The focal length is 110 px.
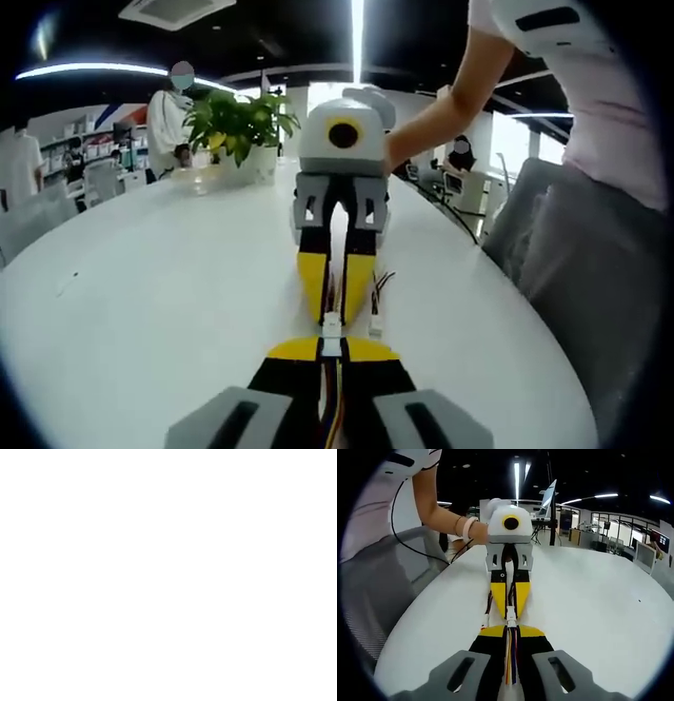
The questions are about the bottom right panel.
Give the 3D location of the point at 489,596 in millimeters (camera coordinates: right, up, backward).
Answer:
(-35, -36, -202)

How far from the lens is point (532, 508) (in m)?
5.09

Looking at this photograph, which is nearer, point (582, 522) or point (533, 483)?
point (533, 483)

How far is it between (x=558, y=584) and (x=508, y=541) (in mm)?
148

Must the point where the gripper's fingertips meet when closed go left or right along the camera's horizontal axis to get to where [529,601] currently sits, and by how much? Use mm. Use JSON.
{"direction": "right", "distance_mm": 27}

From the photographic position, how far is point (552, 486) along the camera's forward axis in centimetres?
45.1

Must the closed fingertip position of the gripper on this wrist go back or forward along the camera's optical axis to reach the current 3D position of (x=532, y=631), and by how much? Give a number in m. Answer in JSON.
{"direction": "back", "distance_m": 0.036}

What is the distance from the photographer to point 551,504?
1.835 feet

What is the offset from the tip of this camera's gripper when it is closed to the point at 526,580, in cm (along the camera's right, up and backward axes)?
(1.4, 5.1, -2.8)

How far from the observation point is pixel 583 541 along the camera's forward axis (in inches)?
149.41

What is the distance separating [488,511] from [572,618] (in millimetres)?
233

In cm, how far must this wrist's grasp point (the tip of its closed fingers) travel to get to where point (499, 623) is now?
3.8

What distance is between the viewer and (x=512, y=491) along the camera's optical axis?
411.0 centimetres

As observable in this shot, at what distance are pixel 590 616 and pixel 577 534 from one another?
16.460 ft

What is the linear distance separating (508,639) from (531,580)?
0.17 m

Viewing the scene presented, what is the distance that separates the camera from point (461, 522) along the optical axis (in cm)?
25.2

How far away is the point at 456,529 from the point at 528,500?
6.19 m

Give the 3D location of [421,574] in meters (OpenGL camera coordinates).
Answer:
(-0.245, 0.008, -0.243)

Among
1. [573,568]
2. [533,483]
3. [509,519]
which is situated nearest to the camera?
[509,519]

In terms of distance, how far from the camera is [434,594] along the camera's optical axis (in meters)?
0.21

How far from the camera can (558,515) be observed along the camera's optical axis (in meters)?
4.60

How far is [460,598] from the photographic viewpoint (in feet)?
0.66

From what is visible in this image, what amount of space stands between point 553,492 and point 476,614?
63.8 centimetres

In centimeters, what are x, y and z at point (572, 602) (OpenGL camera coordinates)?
(12.2, -4.9, -18.5)

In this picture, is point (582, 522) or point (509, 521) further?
point (582, 522)

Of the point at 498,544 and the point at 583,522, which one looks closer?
the point at 498,544

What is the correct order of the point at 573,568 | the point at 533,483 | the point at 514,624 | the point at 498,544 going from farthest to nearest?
the point at 533,483 → the point at 573,568 → the point at 498,544 → the point at 514,624
